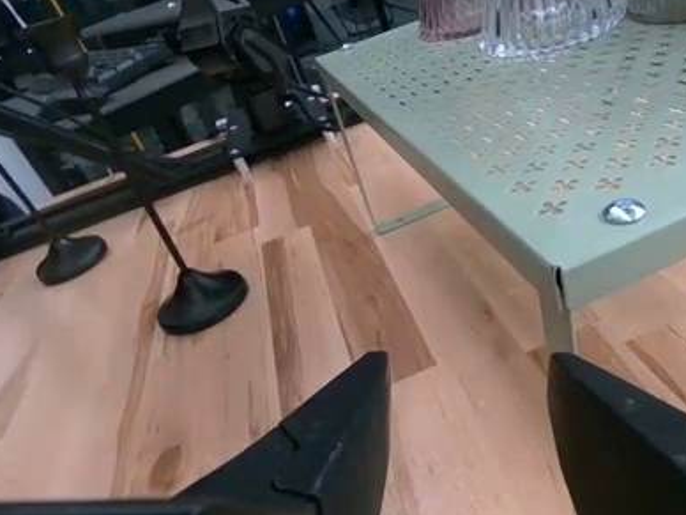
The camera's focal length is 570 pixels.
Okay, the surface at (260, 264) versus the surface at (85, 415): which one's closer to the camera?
The surface at (85, 415)
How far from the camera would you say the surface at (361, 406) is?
Around 0.080 m
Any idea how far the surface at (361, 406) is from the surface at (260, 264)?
Around 0.403 m
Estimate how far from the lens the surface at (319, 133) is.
Around 0.699 m
